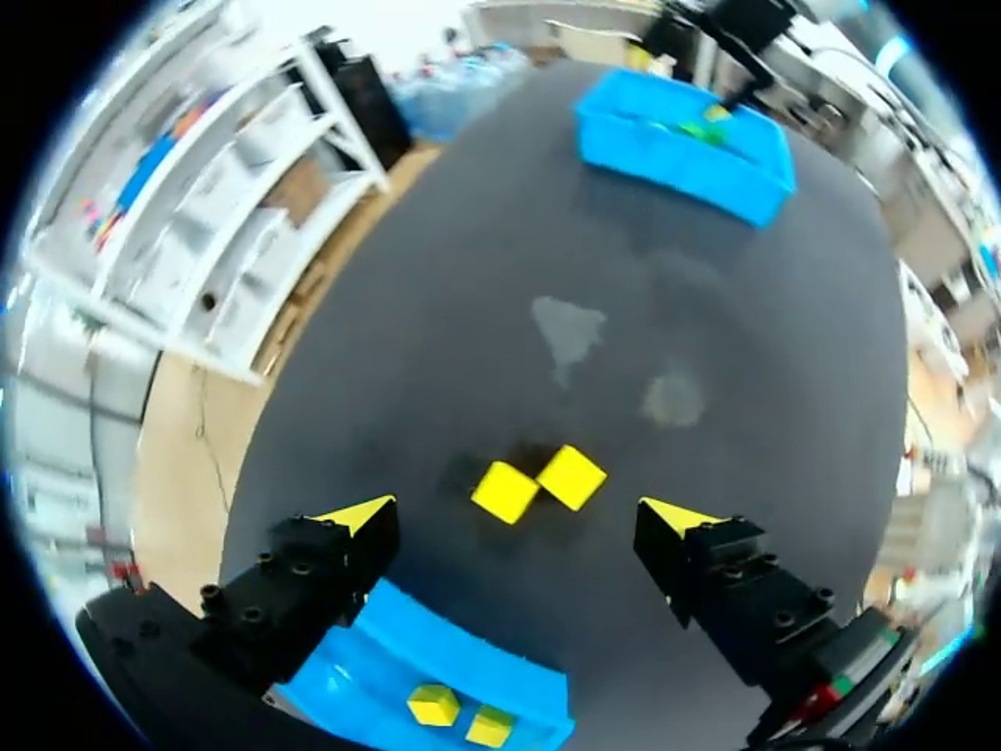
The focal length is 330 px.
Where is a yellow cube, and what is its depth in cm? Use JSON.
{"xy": [571, 476], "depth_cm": 20.1}
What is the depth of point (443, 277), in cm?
28.8
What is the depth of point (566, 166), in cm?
31.2
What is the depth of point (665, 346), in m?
0.243
